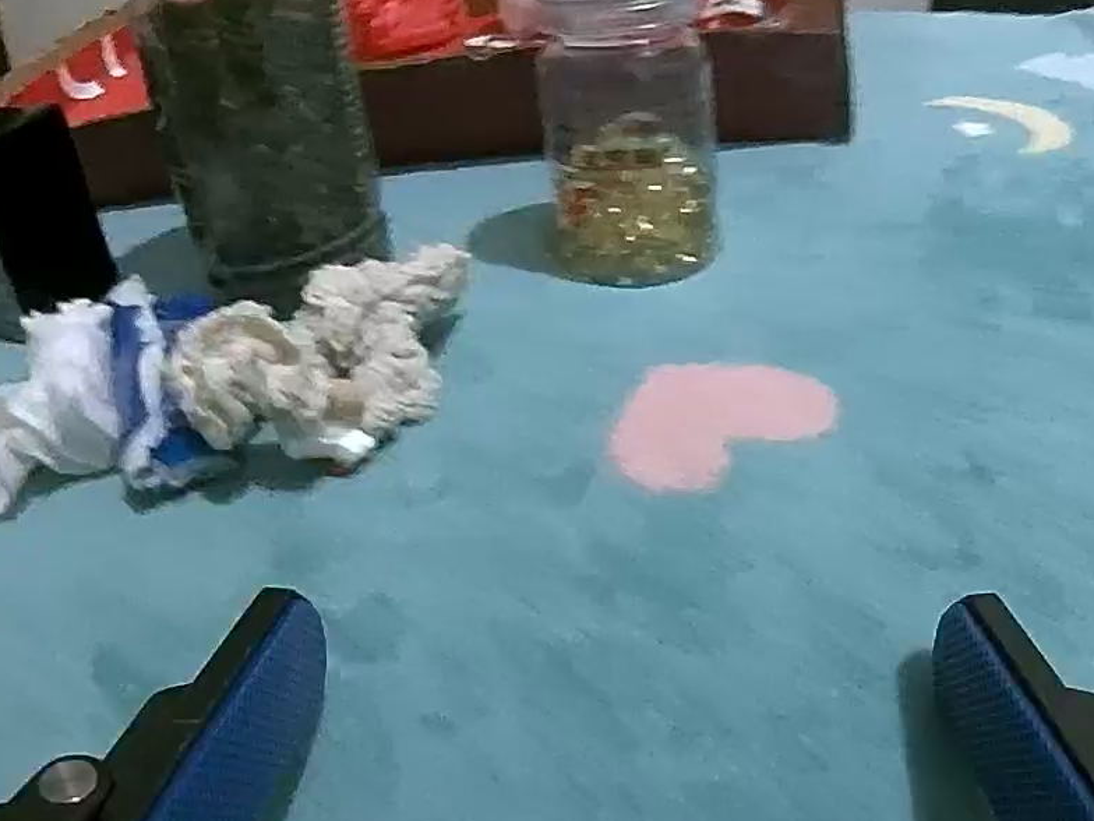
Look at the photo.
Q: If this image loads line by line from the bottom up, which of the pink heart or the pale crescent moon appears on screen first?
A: The pink heart
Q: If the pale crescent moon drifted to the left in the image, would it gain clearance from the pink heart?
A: No
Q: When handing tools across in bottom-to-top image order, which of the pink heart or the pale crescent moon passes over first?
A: The pink heart
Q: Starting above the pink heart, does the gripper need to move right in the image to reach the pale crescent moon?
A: Yes
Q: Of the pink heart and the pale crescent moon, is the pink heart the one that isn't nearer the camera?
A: No
